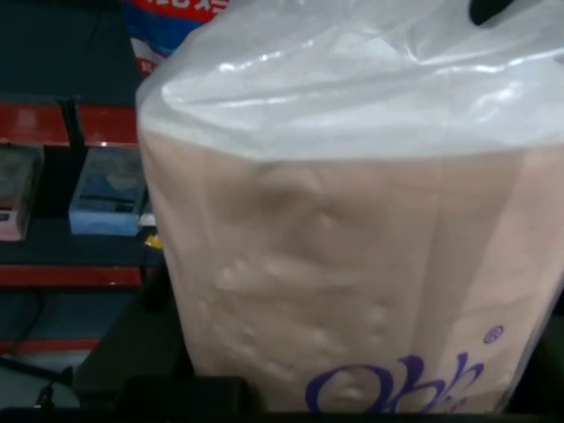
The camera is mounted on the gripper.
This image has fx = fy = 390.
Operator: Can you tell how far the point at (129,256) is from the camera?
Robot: About 73.8 centimetres
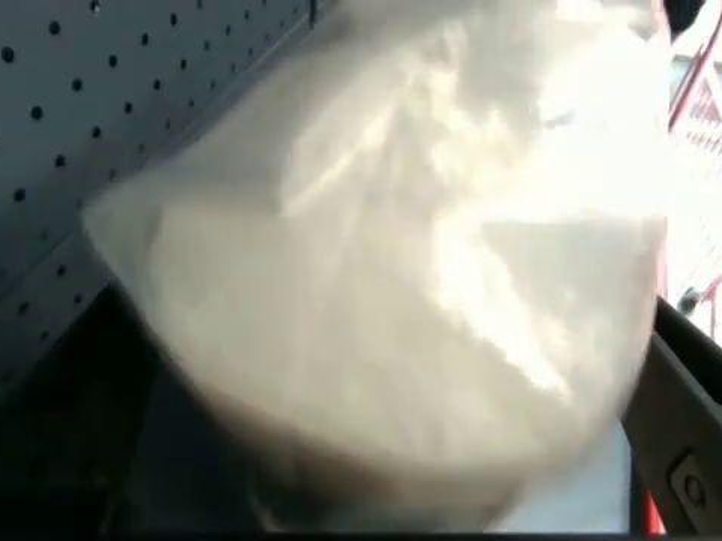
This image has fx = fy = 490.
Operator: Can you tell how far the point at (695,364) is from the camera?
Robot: About 9.1 centimetres
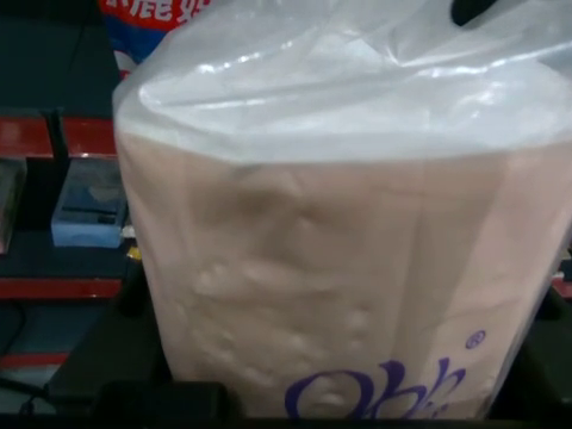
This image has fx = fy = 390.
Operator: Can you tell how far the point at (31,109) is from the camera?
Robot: About 36.2 centimetres
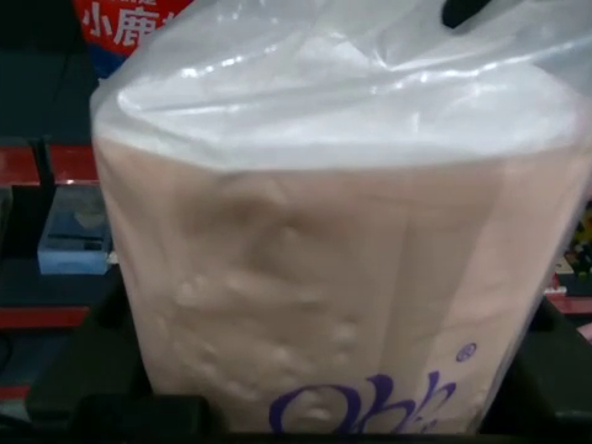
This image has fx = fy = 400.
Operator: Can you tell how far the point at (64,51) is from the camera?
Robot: About 44.2 centimetres
